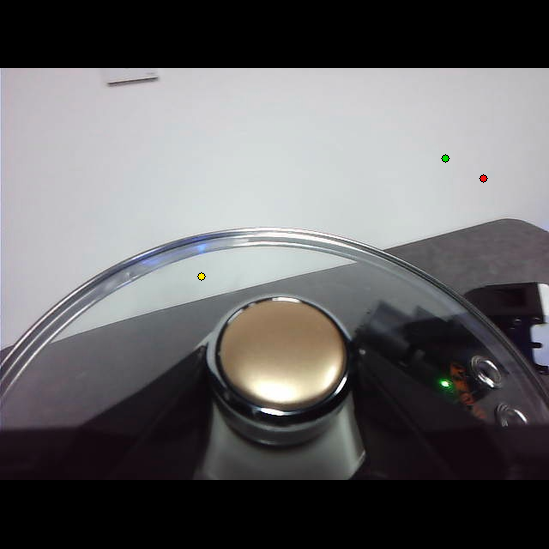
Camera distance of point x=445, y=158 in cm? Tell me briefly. That's 97.2 cm.
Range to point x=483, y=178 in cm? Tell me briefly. The camera is 104.6 cm from point x=483, y=178.
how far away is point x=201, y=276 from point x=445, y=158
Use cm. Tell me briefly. Approximately 69.4 cm.
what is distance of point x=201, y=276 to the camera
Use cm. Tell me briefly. Somewhere near 65.2 cm.
